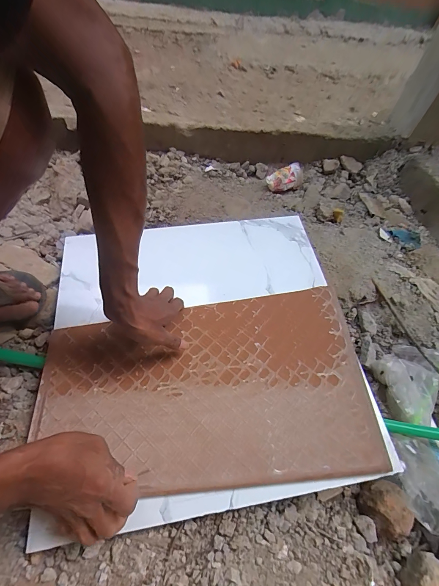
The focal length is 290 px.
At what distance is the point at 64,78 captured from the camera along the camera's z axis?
0.235 metres

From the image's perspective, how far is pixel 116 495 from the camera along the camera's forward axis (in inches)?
12.46

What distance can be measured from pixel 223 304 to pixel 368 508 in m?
0.388

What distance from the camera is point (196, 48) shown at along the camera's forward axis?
1662 mm

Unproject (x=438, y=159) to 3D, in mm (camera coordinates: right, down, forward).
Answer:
(638, -387, 846)

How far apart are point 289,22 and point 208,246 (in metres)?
2.099

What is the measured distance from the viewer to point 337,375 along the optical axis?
46.0 cm

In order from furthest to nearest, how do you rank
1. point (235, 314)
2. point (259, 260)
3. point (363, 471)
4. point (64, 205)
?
point (64, 205) > point (259, 260) > point (235, 314) > point (363, 471)

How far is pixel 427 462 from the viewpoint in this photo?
1.418 ft

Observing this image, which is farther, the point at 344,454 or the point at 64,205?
the point at 64,205

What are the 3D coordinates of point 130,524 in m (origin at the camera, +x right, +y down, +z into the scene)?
(-0.111, 0.289, 0.364)

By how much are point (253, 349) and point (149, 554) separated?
299 mm

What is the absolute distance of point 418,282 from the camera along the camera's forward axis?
657 millimetres

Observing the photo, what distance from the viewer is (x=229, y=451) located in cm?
40.1

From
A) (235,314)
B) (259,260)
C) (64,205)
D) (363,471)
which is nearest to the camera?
(363,471)

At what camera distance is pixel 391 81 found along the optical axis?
1.744 meters

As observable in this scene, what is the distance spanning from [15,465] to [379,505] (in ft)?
1.621

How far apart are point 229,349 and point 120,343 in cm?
17.7

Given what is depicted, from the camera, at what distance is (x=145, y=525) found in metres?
0.364

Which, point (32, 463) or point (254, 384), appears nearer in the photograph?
point (32, 463)

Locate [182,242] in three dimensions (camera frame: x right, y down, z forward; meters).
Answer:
(-0.079, -0.108, 0.622)

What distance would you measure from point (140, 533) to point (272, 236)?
53.9 cm

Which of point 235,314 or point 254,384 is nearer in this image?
point 254,384
